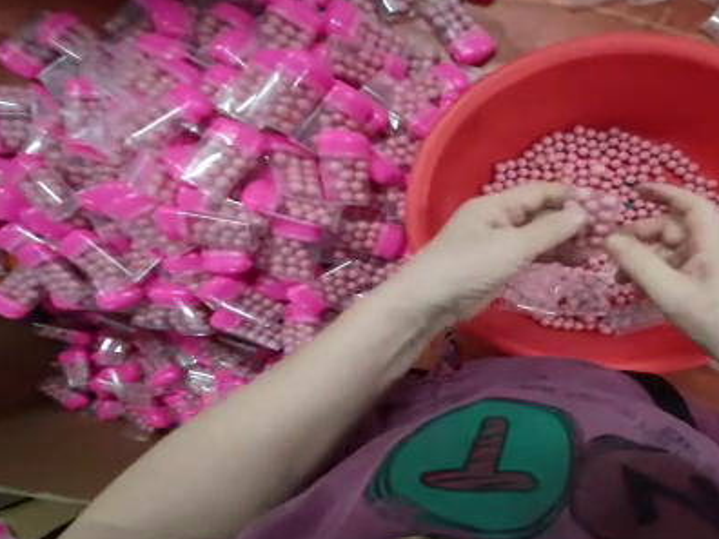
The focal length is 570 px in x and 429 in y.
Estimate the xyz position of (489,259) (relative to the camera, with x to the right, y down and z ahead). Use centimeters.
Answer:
(6.7, -0.8, 30.4)

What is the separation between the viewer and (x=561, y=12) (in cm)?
52.4

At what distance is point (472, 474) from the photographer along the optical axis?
0.620ft

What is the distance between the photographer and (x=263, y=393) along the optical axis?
0.31m

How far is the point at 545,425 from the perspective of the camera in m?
0.22

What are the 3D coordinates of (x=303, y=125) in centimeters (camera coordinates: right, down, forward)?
(-3.6, -14.0, 49.2)

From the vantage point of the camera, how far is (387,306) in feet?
1.02

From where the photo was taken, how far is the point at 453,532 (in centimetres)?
16.5

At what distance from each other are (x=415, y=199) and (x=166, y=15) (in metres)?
0.27

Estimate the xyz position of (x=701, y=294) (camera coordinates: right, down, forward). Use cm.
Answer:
(18.6, 1.4, 28.4)

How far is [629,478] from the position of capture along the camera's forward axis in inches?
8.41

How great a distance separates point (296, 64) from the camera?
46.3 cm

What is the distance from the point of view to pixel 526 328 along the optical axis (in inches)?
18.80
